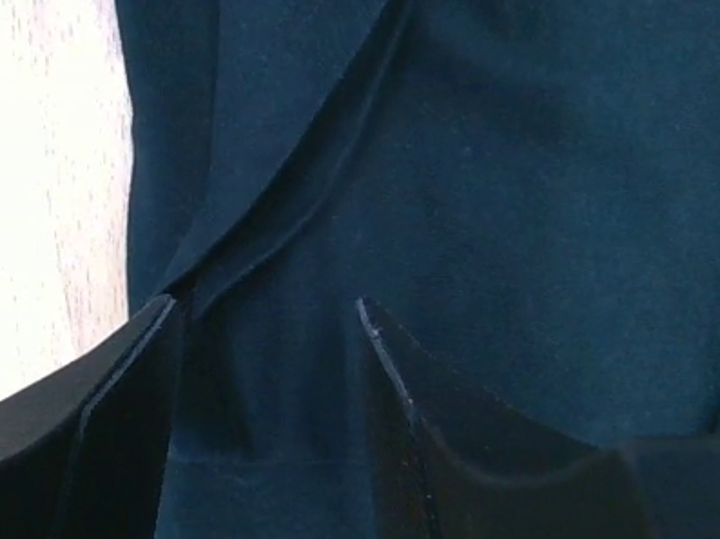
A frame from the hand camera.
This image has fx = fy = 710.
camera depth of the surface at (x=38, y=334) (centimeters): 19
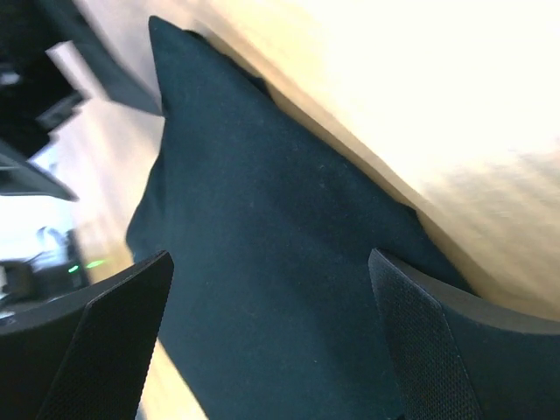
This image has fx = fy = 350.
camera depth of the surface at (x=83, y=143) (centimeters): 48
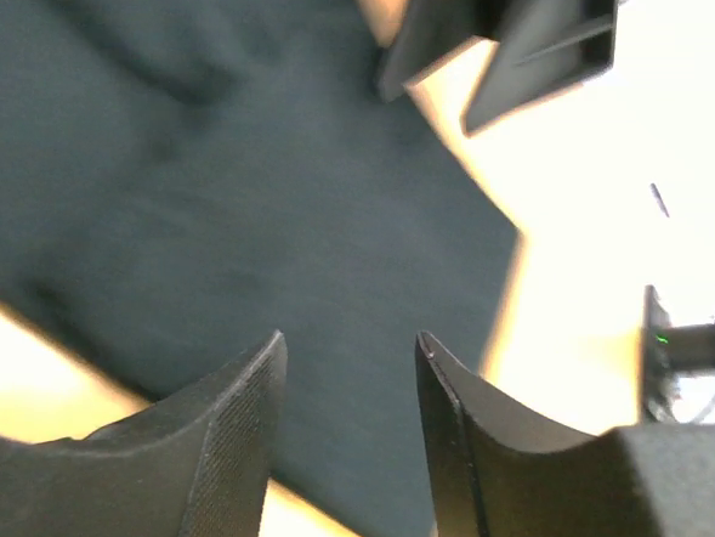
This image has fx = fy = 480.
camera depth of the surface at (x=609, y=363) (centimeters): 50
